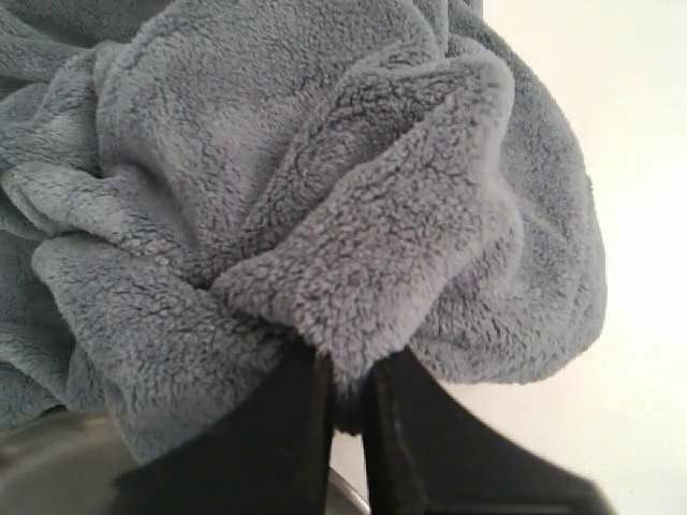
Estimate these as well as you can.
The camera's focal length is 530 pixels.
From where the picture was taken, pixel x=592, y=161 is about 237 mm away.
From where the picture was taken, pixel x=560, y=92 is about 245 mm away.
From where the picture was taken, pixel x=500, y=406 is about 218 mm away.
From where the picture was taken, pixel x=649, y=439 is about 209 mm away.
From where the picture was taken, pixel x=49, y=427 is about 226 mm away.
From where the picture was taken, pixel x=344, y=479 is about 210 mm away.
